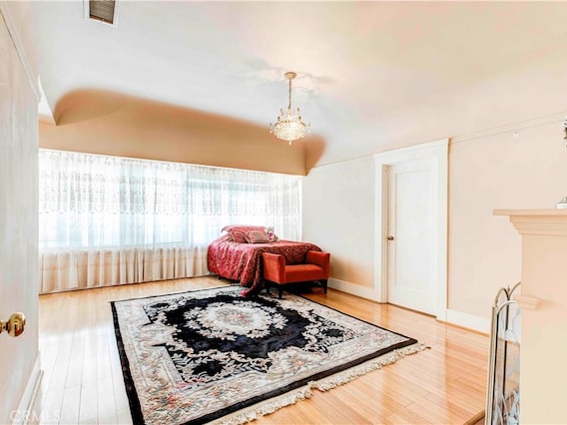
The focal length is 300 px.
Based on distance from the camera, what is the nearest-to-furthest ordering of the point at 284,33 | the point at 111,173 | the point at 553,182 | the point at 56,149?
the point at 284,33 < the point at 553,182 < the point at 56,149 < the point at 111,173

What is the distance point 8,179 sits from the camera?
1301 mm

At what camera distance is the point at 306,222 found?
5.80m

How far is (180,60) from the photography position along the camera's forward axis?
2.82 meters

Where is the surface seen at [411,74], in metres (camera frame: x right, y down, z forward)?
(1.23, -1.33, 2.93)

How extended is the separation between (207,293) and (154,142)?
8.06 feet

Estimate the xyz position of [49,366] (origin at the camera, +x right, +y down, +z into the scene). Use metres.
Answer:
(-1.77, 1.17, 2.21)

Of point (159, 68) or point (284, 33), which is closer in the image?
point (284, 33)

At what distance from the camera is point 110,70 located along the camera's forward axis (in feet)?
10.1

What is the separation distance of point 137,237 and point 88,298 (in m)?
1.20

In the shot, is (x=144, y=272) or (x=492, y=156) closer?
(x=492, y=156)

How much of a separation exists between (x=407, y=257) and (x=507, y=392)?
2.90m

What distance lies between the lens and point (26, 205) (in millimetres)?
1665

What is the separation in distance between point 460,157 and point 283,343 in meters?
2.79

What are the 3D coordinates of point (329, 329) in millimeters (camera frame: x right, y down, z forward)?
(472, 1202, 3096)

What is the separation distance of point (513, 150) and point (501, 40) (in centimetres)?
117

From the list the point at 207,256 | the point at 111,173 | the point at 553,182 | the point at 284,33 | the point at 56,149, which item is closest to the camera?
the point at 284,33

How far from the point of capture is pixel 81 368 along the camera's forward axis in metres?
2.21

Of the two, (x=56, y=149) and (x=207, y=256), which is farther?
(x=207, y=256)

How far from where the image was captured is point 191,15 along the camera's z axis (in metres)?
2.15

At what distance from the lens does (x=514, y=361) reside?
4.03 feet

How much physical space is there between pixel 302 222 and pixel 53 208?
409cm

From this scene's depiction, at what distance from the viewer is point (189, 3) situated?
2028mm
